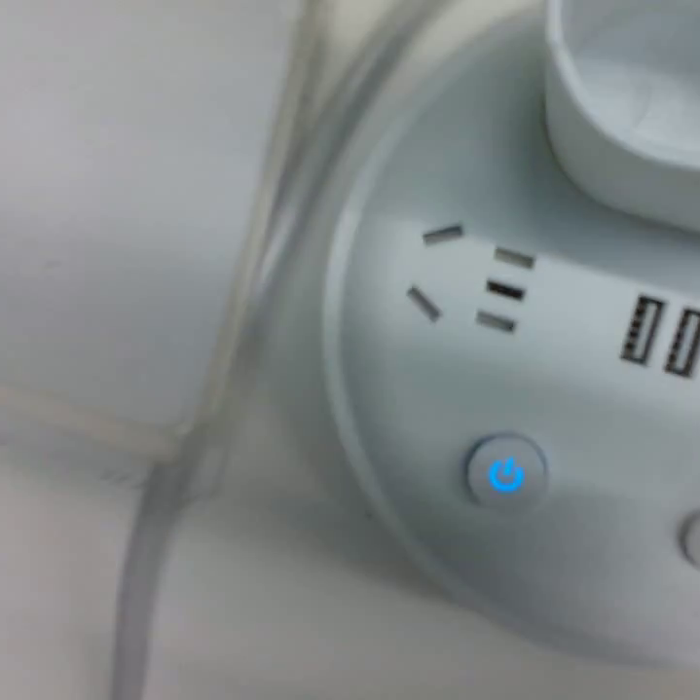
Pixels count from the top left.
Operator: To pick up the small round power button at (508, 475), how wide is it across?
A: 1.0 inches
B: 0.6 inches
Robot: B
Operator: What is the depth value of the small round power button at (508, 475)?
A: 19.4 inches
B: 6.7 inches
C: 11.4 inches
Robot: B
